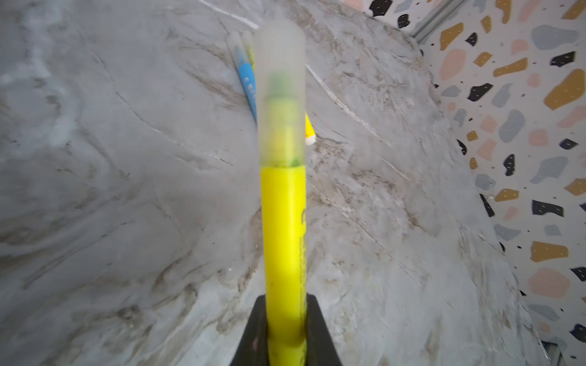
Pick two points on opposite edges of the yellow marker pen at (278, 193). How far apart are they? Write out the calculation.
True span: about 1.4 cm
Opposite edges: (261, 194), (305, 192)
Span in pixels = sqrt((305 - 261)^2 + (194 - 192)^2) = 44 px
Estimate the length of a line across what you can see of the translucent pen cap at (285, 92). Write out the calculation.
True span: about 1.5 cm
Opposite edges: (256, 94), (304, 92)
Span in pixels = sqrt((304 - 256)^2 + (94 - 92)^2) = 48 px
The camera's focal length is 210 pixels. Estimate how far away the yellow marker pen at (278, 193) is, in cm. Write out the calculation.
Depth = focal length * true span / span in pixels = 210 * 1.4 / 44 = 6.7 cm
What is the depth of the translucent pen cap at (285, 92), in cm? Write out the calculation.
Depth = focal length * true span / span in pixels = 210 * 1.5 / 48 = 6.6 cm
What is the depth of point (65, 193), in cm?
13.1
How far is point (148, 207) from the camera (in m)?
0.151
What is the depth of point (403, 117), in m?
0.374
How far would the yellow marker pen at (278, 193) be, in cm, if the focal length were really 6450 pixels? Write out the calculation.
Depth = focal length * true span / span in pixels = 6450 * 1.4 / 44 = 205.2 cm
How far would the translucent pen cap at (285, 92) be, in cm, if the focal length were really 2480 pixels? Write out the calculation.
Depth = focal length * true span / span in pixels = 2480 * 1.5 / 48 = 77.5 cm
